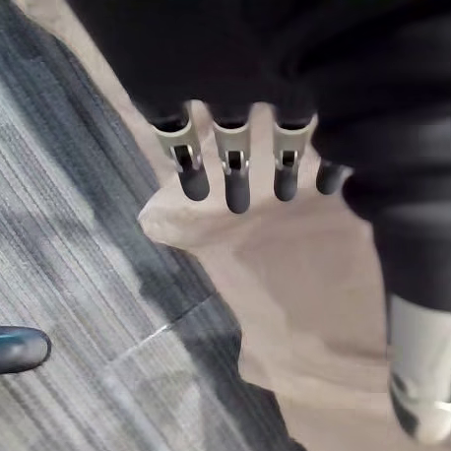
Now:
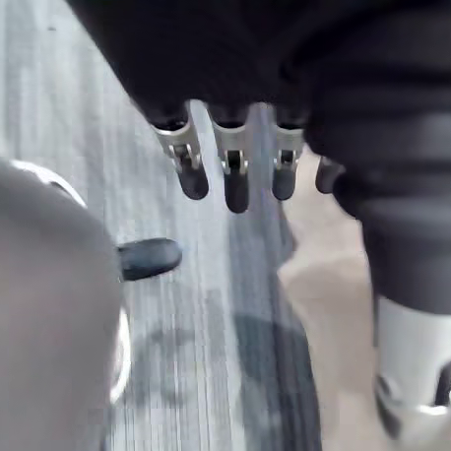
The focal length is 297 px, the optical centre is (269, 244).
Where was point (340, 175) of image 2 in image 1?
on the gripper
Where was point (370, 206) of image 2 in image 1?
on the gripper
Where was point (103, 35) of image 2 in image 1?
on the gripper
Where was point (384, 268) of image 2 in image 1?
on the gripper
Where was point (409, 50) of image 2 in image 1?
on the gripper
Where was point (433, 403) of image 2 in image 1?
on the gripper
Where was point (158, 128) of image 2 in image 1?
on the gripper
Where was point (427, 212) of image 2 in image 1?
on the gripper
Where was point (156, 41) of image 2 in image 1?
on the gripper
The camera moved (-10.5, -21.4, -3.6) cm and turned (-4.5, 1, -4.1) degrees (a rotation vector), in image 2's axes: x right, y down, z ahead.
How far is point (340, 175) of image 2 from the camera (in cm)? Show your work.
Match in image 1: it moves with the camera, so can't triangulate
Depth ≈ 7.4 cm
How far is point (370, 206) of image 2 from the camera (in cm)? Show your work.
Match in image 1: it moves with the camera, so can't triangulate
Depth ≈ 6.1 cm
